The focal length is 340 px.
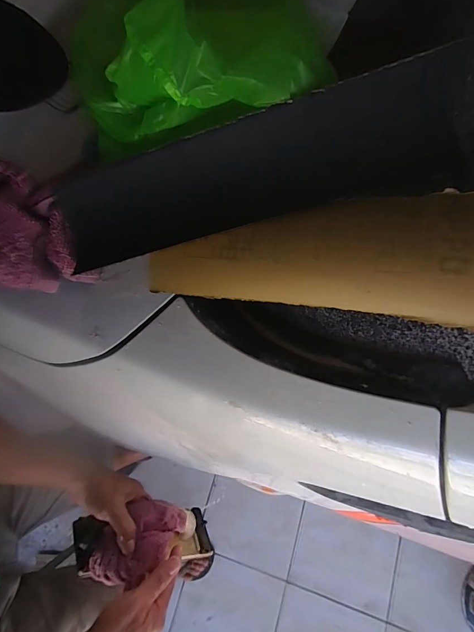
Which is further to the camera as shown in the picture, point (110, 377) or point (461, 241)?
point (110, 377)

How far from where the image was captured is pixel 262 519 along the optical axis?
3.657 feet

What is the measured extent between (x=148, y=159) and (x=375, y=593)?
53.44 inches

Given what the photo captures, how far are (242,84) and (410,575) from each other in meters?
1.386

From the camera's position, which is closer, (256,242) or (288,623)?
(256,242)

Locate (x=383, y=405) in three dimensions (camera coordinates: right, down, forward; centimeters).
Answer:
(8.2, 4.9, 19.3)

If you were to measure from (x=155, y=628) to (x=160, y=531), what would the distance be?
0.343 ft

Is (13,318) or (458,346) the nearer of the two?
(458,346)

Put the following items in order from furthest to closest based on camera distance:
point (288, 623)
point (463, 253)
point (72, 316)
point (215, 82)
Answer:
point (288, 623), point (72, 316), point (215, 82), point (463, 253)

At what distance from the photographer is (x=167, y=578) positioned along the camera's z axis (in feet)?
1.376

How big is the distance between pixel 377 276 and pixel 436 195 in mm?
55

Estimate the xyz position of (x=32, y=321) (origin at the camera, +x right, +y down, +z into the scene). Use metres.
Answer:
(-0.181, 0.004, 0.300)

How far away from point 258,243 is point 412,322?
10.5cm

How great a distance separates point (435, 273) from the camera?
0.177 meters

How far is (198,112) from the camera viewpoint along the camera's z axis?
0.228 meters

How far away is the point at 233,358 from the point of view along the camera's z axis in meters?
0.237

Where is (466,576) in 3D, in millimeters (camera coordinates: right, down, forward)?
(680, 770, 1041)

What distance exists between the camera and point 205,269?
0.779 ft

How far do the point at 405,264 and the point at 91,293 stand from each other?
238 mm

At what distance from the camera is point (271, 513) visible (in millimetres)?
1115

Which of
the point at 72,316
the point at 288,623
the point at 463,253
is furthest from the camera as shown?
the point at 288,623

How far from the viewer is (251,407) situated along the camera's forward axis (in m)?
0.232

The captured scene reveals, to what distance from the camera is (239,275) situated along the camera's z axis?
229mm
